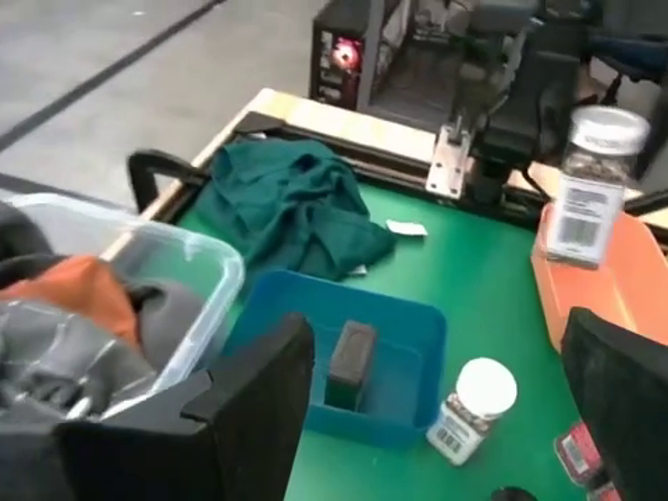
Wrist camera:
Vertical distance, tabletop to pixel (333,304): 36 mm
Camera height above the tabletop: 407 mm
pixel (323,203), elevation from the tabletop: 30 mm
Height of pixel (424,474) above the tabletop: 0 mm
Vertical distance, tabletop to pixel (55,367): 144 mm
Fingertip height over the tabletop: 318 mm
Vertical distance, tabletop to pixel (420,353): 0 mm
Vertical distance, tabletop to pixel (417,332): 28 mm
